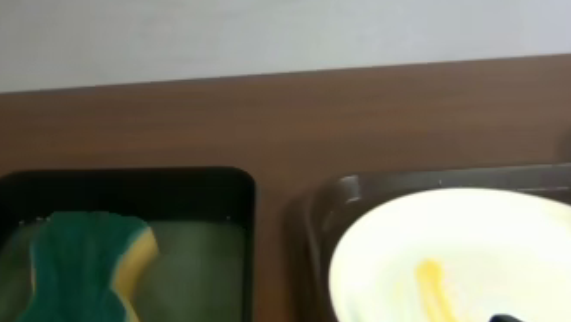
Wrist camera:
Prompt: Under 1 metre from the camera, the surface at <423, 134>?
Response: yes

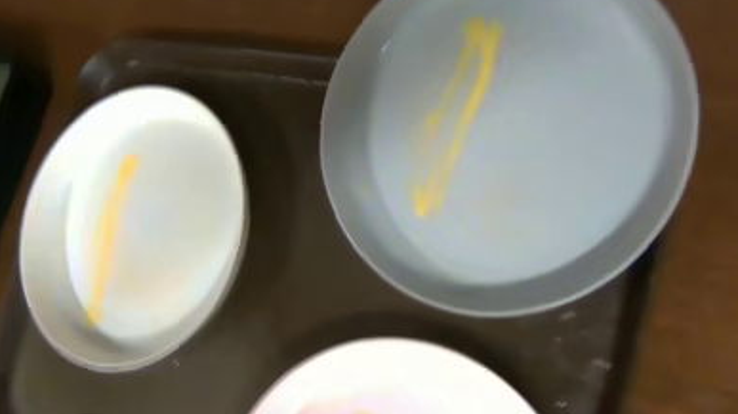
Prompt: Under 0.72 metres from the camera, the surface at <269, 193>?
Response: yes

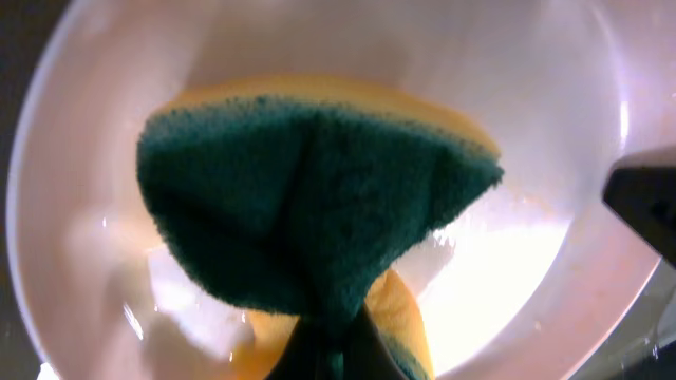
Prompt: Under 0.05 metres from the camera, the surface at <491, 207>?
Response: no

